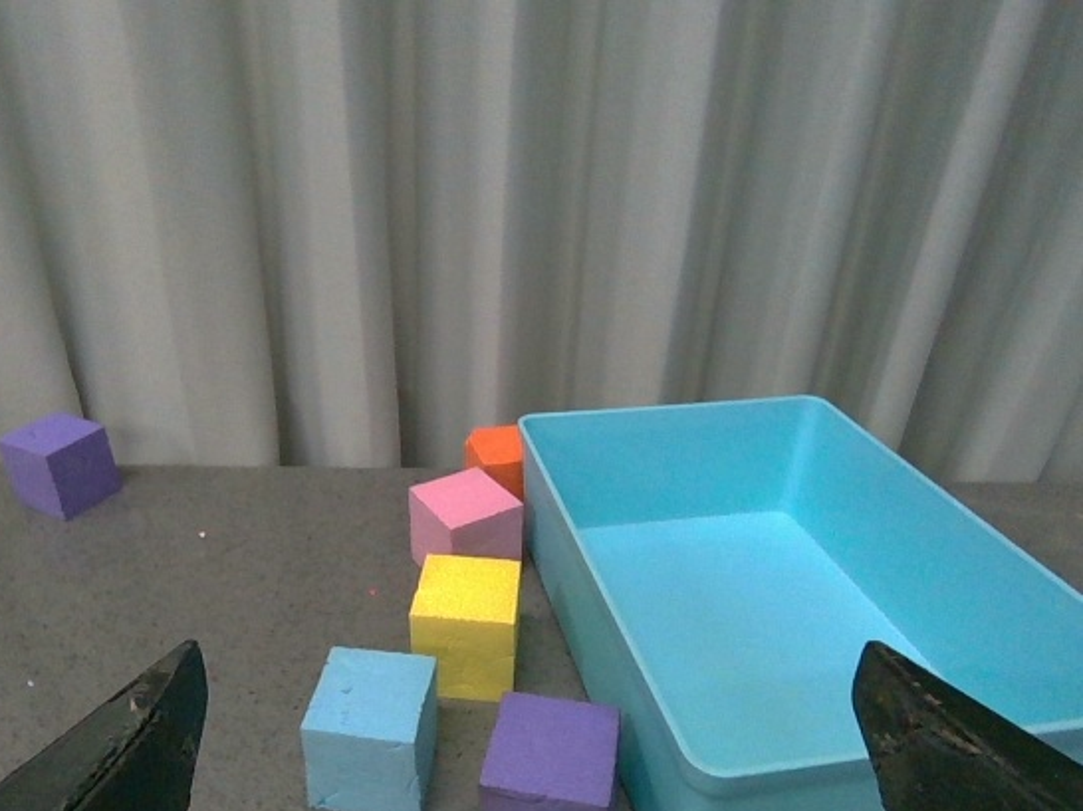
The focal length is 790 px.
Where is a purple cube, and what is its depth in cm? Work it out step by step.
Location: (550, 786)
Opposite edges: (480, 786), (614, 794)
Apparent span = √((614 − 480)² + (794 − 786)²) = 134 px
Physical span ≈ 5.8 cm
Distance = focal length × physical span ÷ apparent span = 790 × 5.8 ÷ 134 = 34.2 cm
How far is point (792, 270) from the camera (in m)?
0.639
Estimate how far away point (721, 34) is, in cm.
54.0
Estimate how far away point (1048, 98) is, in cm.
58.7
